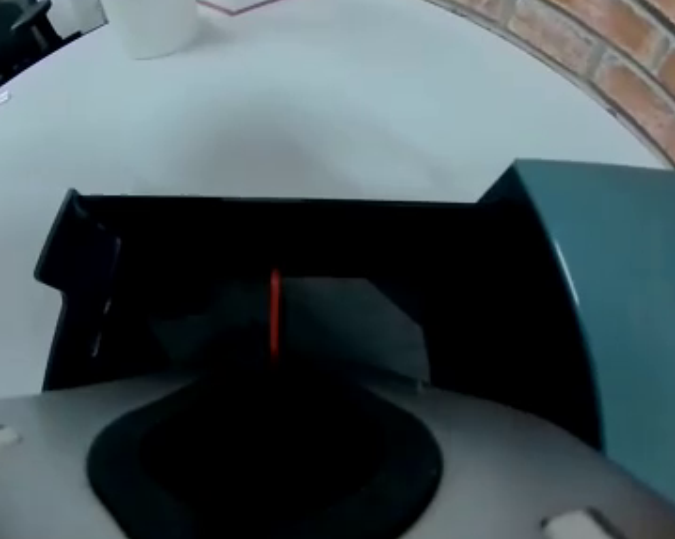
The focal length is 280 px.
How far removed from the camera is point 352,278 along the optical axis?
0.155 m

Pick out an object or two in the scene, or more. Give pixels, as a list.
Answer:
- thin red strip (275,314)

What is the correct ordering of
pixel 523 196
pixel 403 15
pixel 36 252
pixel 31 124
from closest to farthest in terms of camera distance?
pixel 523 196, pixel 36 252, pixel 31 124, pixel 403 15

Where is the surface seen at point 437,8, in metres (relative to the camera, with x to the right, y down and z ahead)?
(0.159, -0.349, 0.295)

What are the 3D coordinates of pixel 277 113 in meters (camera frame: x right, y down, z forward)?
(-0.042, -0.115, 0.186)

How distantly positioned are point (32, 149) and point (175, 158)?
0.155 m

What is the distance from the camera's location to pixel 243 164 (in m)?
0.168

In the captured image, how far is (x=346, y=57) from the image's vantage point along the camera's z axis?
22.2cm

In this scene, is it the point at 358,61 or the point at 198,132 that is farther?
the point at 358,61

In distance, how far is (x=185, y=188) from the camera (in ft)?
0.511

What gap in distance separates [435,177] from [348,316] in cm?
11.1

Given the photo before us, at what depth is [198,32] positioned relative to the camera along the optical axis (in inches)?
8.27

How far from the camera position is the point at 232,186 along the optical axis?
0.529ft

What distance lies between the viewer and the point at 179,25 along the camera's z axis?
6.94 inches

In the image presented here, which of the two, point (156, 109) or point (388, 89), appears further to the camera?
point (388, 89)

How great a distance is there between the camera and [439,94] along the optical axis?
0.719 ft

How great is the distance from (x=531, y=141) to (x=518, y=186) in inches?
6.61
